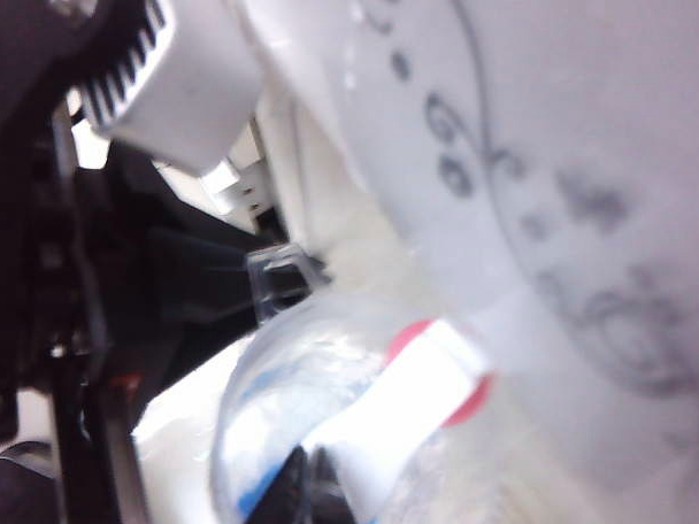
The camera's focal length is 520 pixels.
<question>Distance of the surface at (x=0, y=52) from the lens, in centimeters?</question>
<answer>7.4 cm</answer>
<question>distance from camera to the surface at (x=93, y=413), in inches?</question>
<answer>5.0 in</answer>
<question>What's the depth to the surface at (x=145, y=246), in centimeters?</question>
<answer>14.3 cm</answer>
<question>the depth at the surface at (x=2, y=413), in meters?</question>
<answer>0.114 m</answer>
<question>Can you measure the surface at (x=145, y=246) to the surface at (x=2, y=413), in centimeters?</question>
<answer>5.1 cm</answer>
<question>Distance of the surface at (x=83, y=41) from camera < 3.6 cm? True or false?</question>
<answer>False</answer>
